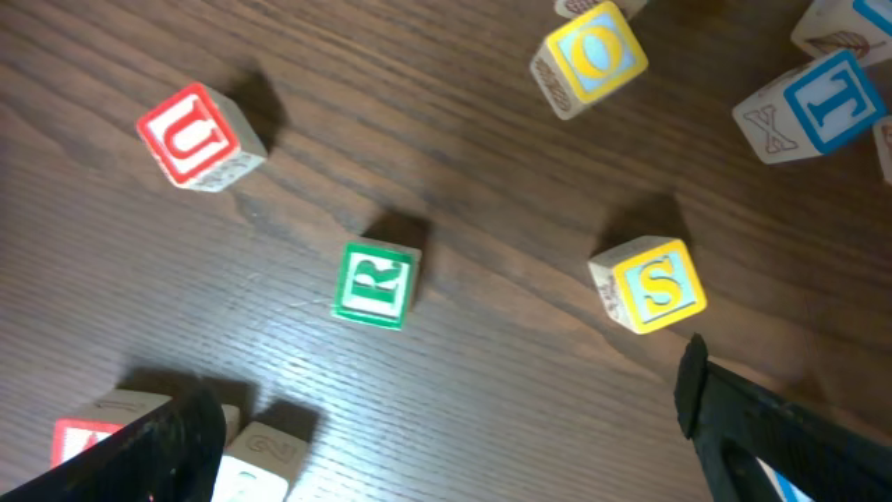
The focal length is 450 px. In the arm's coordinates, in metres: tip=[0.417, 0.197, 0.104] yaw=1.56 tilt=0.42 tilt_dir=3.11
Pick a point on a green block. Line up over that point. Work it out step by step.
Green block: pixel (379, 264)
Spot straight below the gripper: (439, 324)
Offset right in the picture ≈ -0.023 m
Offset up in the picture ≈ 0.028 m
Picture right, in the arm's axes = (cos(yaw), sin(yaw)) = (cos(1.56), sin(1.56)) = (0.011, 1.000)
Picture up, in the arm's axes = (-sin(yaw), cos(yaw)) = (-1.000, 0.011)
Move = offset right × picture right + offset up × picture up = -0.023 × (0.011, 1.000) + 0.028 × (-1.000, 0.011) = (-0.028, -0.023) m
New position = tip + move = (0.417, 0.197) + (-0.028, -0.023) = (0.389, 0.174) m
Length of the move = √((-0.028)² + (-0.023)²) = 0.036 m
Lined up before moving (within 0.02 m)? 0.036 ≥ 0.02, so no
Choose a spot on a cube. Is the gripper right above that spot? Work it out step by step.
Cube: pixel (590, 57)
Spot straight below the gripper: (439, 324)
Offset right in the picture ≈ 0.055 m
Offset up in the picture ≈ 0.106 m
Picture right, in the arm's axes = (cos(yaw), sin(yaw)) = (cos(1.56), sin(1.56)) = (0.011, 1.000)
Picture up, in the arm's axes = (-sin(yaw), cos(yaw)) = (-1.000, 0.011)
Move = offset right × picture right + offset up × picture up = 0.055 × (0.011, 1.000) + 0.106 × (-1.000, 0.011) = (-0.105, 0.056) m
New position = tip + move = (0.417, 0.197) + (-0.105, 0.056) = (0.312, 0.253) m
Length of the move = √((-0.105)² + 0.056²) = 0.119 m
Lined up (within 0.02 m)? 0.119 ≥ 0.02, so no
